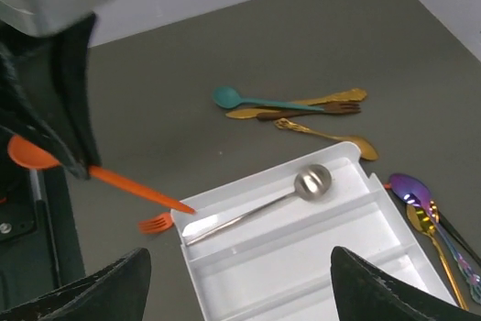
the white tray seen at (x=260, y=275) L-R distance from jaws	right by 19mm
remaining stroke from the jaw tips to the white tray seen at (x=260, y=275)	145mm
the silver spoon seen at (x=313, y=181) distance from viewpoint	481mm
the silver spoon seen at (x=313, y=181) horizontal side vs hand	right
